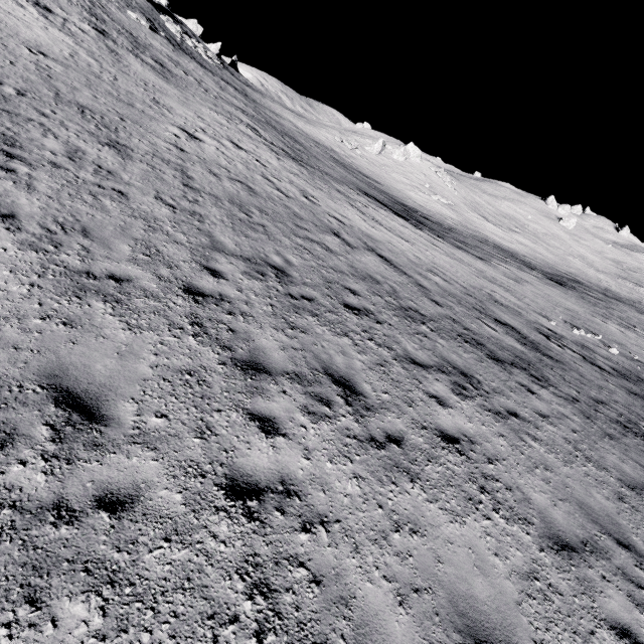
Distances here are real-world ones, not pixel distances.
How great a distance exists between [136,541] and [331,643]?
214 cm

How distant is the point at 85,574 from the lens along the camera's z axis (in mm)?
2826

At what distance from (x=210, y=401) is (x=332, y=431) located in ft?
6.43

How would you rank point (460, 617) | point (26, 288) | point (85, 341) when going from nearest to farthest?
point (460, 617) < point (85, 341) < point (26, 288)

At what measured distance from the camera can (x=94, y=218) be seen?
718 cm

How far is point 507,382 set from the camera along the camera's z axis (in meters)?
9.19

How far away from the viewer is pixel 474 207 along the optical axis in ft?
177

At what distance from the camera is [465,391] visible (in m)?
7.85

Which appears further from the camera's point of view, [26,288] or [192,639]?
[26,288]

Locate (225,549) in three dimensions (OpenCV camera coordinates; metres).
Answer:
(-1.01, 2.39, 3.38)

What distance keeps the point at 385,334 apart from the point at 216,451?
5.49 metres

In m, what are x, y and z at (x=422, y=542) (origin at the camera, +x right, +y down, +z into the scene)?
(1.34, 2.96, 4.31)

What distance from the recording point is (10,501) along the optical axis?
3004 millimetres

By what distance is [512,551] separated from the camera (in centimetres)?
477

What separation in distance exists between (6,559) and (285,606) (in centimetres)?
248

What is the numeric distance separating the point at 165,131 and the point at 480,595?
1844 centimetres

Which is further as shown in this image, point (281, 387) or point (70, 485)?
point (281, 387)

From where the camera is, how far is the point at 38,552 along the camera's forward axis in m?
2.82

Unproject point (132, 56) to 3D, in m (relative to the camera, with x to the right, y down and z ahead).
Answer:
(-13.39, -18.72, 22.73)

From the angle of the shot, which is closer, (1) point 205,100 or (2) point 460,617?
(2) point 460,617

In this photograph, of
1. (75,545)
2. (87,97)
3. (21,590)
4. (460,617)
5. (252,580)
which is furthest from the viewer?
(87,97)

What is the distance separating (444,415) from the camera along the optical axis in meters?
6.76

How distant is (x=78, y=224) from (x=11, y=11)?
69.0 ft
